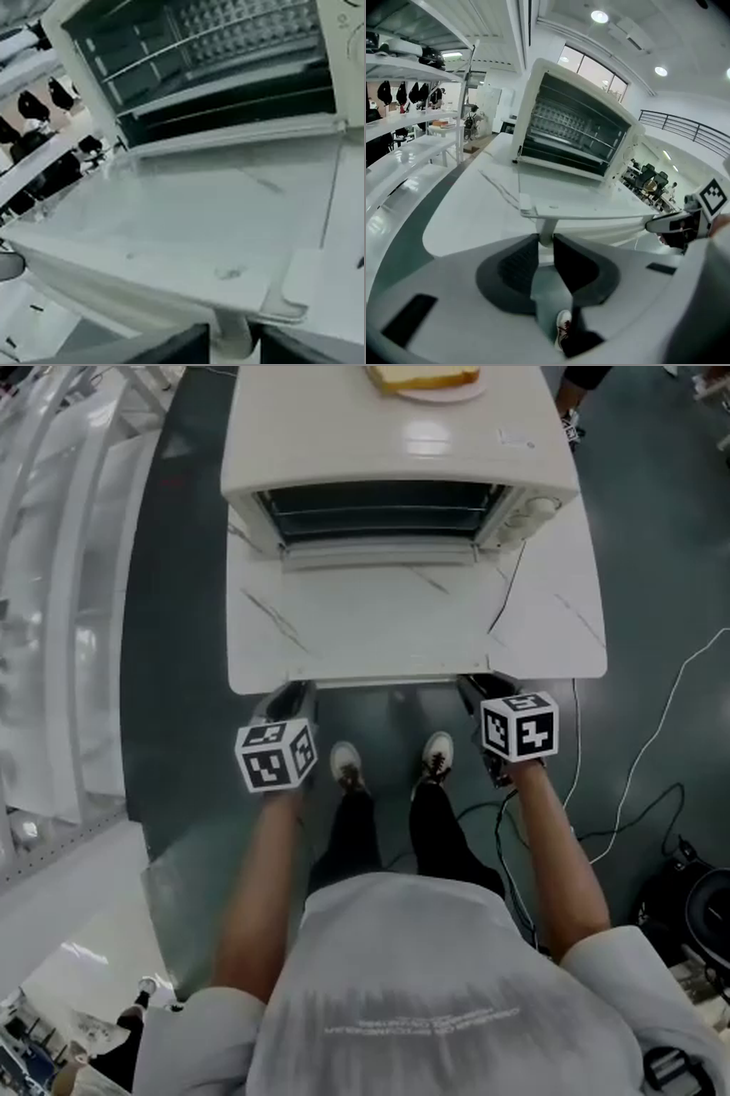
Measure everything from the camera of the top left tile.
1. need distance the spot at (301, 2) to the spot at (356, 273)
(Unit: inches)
16.8
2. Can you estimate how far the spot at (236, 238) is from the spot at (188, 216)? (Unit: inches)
2.5
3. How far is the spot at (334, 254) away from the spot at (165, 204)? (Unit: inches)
7.1
